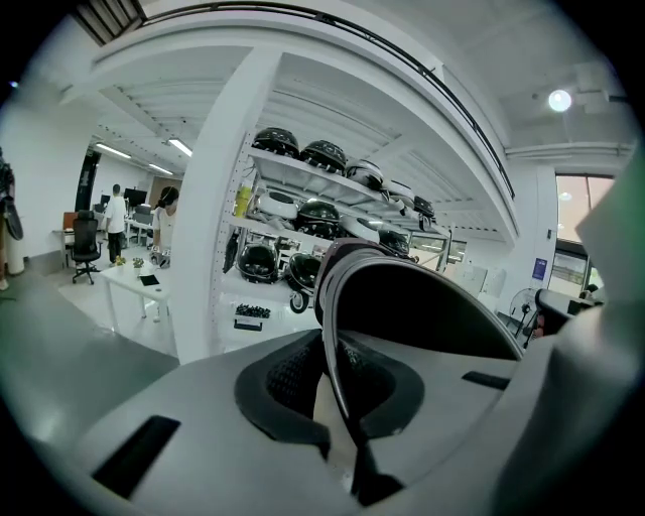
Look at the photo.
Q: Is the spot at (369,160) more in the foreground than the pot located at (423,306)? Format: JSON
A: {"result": false}
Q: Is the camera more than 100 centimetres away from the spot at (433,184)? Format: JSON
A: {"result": true}
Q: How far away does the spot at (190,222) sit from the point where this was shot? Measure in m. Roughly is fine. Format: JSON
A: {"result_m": 0.65}
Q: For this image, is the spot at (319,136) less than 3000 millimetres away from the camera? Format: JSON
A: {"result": true}
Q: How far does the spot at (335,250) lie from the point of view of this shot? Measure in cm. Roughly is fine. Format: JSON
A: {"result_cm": 32}
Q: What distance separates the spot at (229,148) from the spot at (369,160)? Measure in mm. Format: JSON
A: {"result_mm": 2145}
